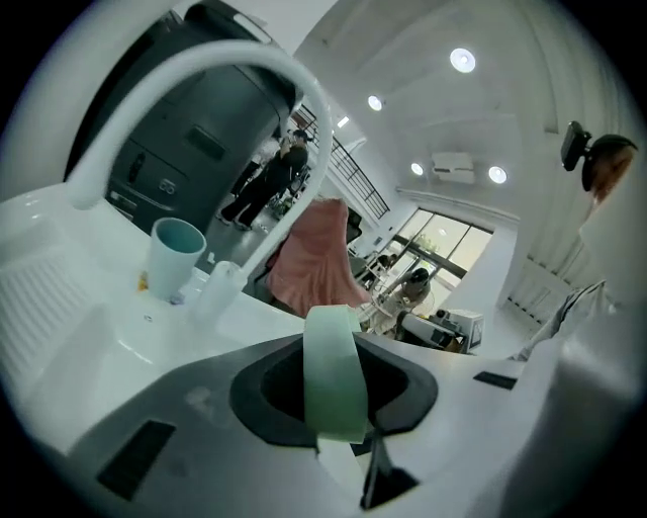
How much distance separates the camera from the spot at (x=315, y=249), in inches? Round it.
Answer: 30 in or so.
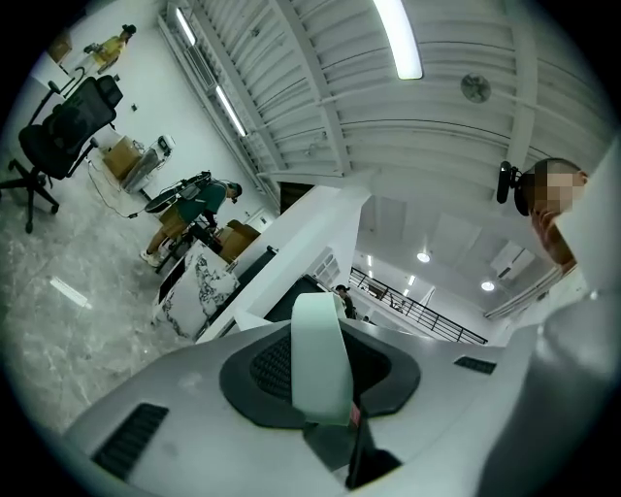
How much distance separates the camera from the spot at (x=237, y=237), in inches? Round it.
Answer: 78 in or so.
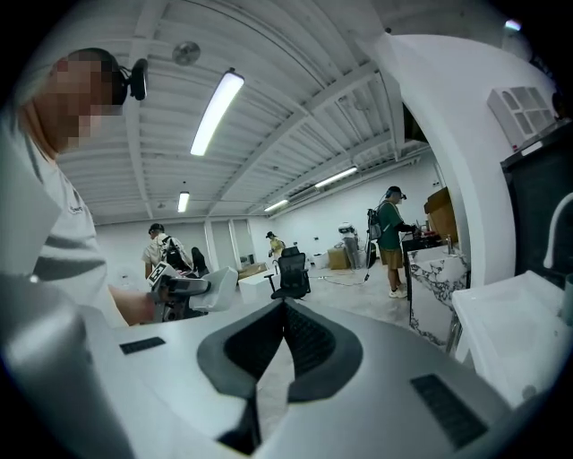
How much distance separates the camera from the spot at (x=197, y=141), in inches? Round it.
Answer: 50 in or so.
